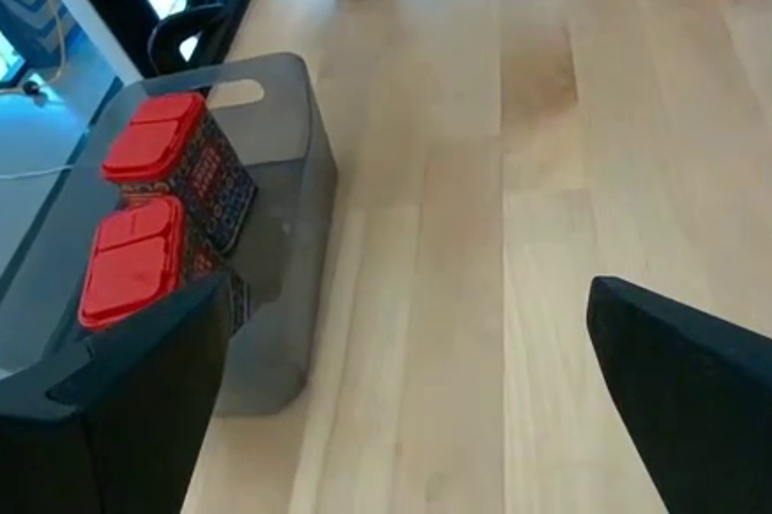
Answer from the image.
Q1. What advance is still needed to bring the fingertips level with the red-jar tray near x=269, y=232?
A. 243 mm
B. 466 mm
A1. A. 243 mm

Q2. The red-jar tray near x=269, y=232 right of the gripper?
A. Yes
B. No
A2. B. No

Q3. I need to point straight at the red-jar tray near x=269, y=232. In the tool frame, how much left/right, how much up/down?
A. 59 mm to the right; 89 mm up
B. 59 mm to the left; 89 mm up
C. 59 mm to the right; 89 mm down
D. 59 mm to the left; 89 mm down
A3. D. 59 mm to the left; 89 mm down

